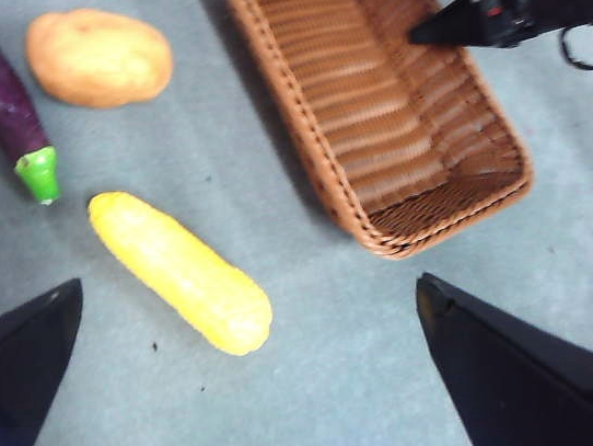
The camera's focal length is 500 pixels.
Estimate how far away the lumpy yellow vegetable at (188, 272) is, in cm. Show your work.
Physical size ≈ 13.3 cm
Edge pixels: (101, 194), (265, 341)
Size in the image = √((265 - 101)² + (341 - 194)²) = 220 px
Distance from the camera = focal length × physical size / size in the image = 500 × 13.3 / 220 = 30.2 cm
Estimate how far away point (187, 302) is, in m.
0.29
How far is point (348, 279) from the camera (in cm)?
38.1
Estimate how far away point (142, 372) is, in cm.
29.8
